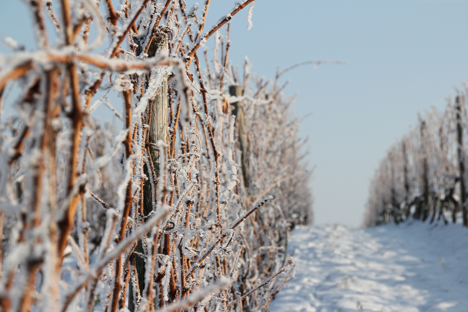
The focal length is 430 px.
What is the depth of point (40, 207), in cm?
121.7
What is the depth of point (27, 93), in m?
1.232
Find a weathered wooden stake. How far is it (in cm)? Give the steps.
Pixel: (241, 132)
Edges: (235, 84), (248, 187)
Span in pixels = √((248 - 235)² + (187 - 84)²) = 104 px
True span ≈ 85.0 cm
Distance from the camera = focal length × true span / span in pixels = 430 × 85.0 / 104 = 351.4 cm
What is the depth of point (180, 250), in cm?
178.7
